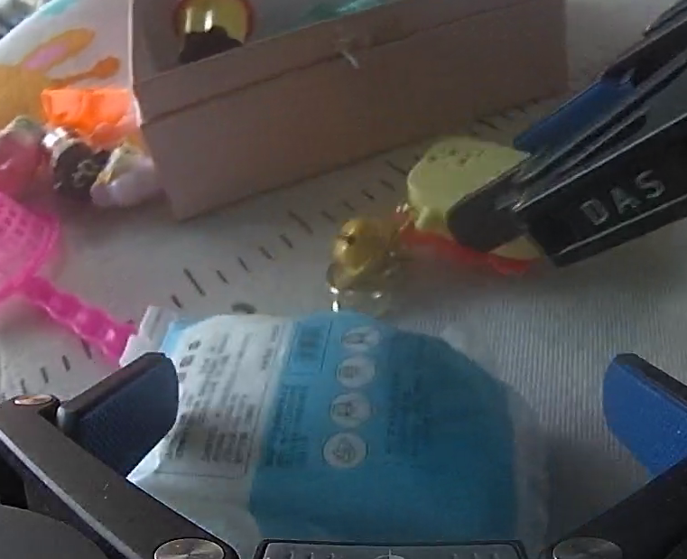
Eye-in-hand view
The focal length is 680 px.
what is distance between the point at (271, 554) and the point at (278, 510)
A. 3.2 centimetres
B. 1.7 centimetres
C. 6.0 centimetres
C
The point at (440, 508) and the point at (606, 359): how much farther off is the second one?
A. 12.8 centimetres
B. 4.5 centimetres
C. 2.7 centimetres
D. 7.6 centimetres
D
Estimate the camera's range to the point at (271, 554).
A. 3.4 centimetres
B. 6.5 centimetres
B
